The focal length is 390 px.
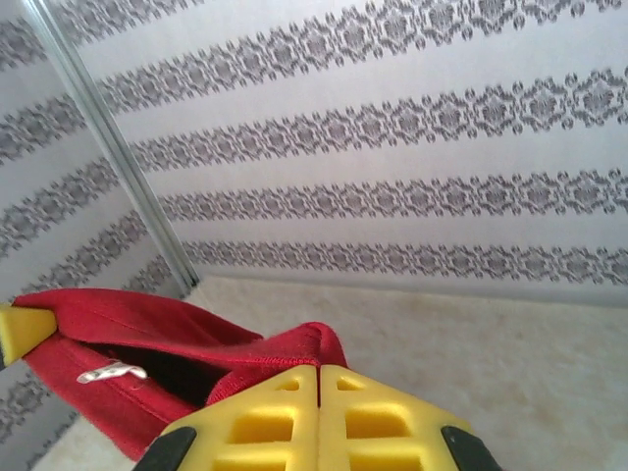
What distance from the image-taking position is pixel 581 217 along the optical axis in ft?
1.868

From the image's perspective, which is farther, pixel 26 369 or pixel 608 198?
pixel 26 369

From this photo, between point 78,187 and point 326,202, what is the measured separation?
20.04 inches

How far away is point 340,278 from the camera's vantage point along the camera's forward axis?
2.751 feet

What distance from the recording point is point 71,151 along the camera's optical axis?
770 mm

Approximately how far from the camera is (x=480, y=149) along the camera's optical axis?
1.872ft

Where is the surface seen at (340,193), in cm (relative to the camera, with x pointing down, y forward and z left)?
(-8.5, 71.3, -4.9)

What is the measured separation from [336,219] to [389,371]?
0.294 meters

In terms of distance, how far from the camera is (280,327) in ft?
2.567

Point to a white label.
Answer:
[103,372]

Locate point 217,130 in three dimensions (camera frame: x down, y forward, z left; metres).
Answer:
(-0.208, 0.735, 0.185)

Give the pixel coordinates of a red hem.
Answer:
(285,354)

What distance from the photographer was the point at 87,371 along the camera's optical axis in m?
0.206

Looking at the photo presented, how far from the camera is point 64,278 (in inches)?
30.05

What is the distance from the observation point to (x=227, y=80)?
0.666 m

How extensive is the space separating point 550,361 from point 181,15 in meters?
0.792

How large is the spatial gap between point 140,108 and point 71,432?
63.0 cm

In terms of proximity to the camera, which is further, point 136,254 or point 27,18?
point 136,254

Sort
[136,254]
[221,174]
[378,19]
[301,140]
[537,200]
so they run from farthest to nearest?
1. [136,254]
2. [221,174]
3. [301,140]
4. [537,200]
5. [378,19]
